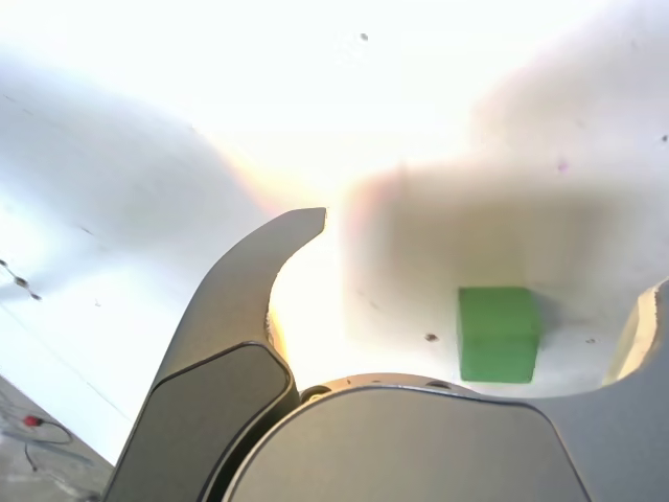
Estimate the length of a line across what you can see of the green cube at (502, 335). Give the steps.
Real size ~ 4.1 cm
Opposite edges: (458, 335), (540, 335)
Size in pixels = 540 - 458 = 82 px
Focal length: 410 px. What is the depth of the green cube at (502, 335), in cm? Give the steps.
Distance from the camera = focal length * real size / size in pixels = 410 * 4.1 / 82 = 20.5 cm
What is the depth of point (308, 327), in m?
0.296
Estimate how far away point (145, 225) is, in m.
0.271
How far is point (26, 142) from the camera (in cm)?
25.0
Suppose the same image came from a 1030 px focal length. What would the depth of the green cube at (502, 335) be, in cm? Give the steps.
Distance from the camera = focal length * real size / size in pixels = 1030 * 4.1 / 82 = 51.5 cm
